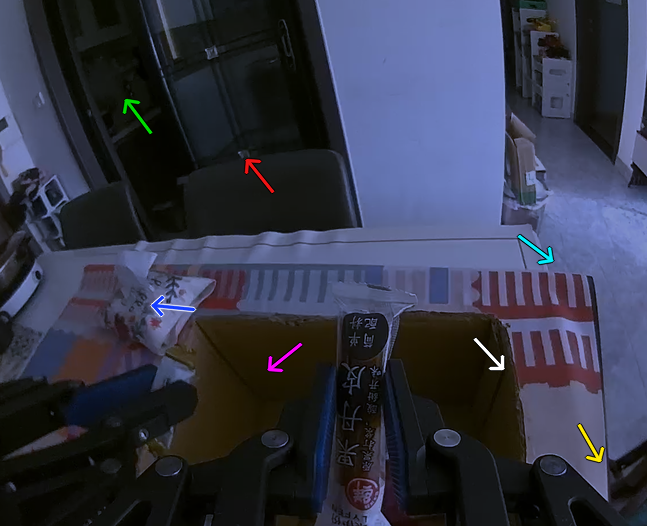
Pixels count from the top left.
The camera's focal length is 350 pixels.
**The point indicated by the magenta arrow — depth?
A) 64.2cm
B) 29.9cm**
B) 29.9cm

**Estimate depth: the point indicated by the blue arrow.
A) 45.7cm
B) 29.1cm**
A) 45.7cm

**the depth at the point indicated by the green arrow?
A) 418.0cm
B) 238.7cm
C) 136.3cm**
B) 238.7cm

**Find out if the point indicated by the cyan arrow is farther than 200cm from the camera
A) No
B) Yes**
A) No

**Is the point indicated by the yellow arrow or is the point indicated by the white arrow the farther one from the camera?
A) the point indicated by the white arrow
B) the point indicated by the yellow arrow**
B) the point indicated by the yellow arrow

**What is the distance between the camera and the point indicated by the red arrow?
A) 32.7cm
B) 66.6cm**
B) 66.6cm

